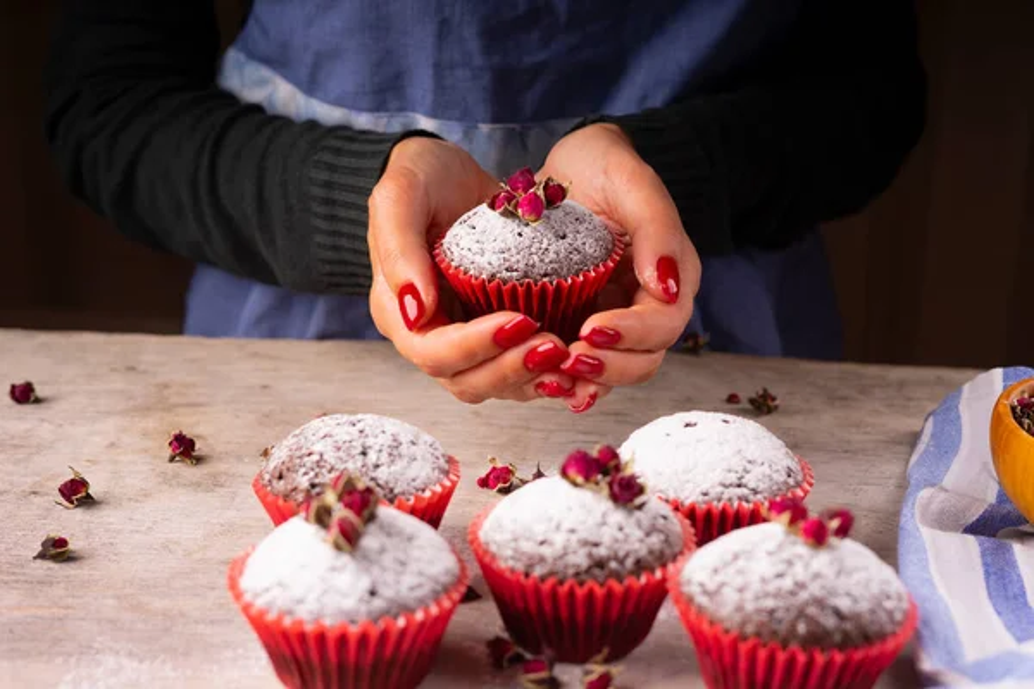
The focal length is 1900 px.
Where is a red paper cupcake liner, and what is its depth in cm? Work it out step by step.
Location: (574, 607)
Endpoints: (493, 598), (655, 615)
Span in the image = √((655 − 493)² + (615 − 598)²) = 163 px
True span ≈ 5.3 cm
Depth = focal length × true span ÷ span in the image = 1900 × 5.3 ÷ 163 = 61.8 cm
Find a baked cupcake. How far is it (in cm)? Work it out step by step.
Location: (579, 558)
Endpoints: (514, 641), (640, 483)
Span in the image = √((640 − 514)² + (641 − 483)²) = 202 px
True span ≈ 6.6 cm
Depth = focal length × true span ÷ span in the image = 1900 × 6.6 ÷ 202 = 62.1 cm
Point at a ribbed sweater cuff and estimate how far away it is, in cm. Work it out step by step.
Location: (345, 205)
Endpoints: (330, 291), (357, 131)
Span in the image = √((357 − 330)² + (291 − 131)²) = 162 px
True span ≈ 7.1 cm
Depth = focal length × true span ÷ span in the image = 1900 × 7.1 ÷ 162 = 83.3 cm
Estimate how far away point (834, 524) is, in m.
0.588
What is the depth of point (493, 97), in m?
0.893
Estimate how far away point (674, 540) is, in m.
0.629
